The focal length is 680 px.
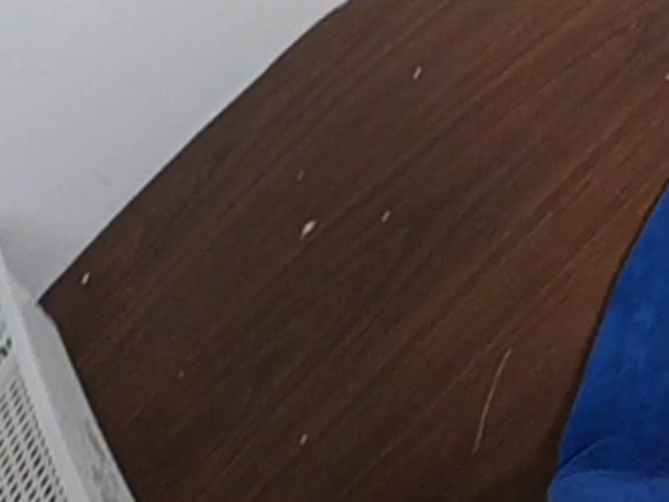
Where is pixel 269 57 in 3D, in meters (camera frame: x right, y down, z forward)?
(-0.057, -0.164, 0.561)

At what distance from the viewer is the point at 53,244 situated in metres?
0.544

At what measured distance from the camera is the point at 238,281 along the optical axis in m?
0.450

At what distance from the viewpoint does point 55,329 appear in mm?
512

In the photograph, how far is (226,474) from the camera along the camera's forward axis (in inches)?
14.86

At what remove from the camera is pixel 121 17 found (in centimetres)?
47.6

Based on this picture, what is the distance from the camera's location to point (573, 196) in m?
0.363

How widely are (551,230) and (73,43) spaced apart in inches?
14.23

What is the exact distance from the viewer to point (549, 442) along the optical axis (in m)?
0.300

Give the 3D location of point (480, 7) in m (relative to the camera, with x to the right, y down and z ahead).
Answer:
(0.107, -0.185, 0.482)

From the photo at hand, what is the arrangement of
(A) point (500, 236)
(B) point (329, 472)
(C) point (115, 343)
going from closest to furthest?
(B) point (329, 472), (A) point (500, 236), (C) point (115, 343)

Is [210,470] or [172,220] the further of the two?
[172,220]

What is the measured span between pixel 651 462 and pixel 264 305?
0.825ft

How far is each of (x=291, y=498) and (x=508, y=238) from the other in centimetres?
18.7

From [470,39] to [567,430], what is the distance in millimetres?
294

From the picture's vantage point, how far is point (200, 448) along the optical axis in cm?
39.6

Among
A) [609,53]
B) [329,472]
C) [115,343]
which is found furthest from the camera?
[115,343]

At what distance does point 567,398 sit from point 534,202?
118 mm

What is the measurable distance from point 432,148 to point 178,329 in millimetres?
208

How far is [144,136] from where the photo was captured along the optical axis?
53.9 cm

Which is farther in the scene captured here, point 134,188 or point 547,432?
point 134,188

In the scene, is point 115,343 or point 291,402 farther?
point 115,343

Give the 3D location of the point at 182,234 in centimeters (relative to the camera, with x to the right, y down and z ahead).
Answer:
(-11.4, -1.3, 50.3)
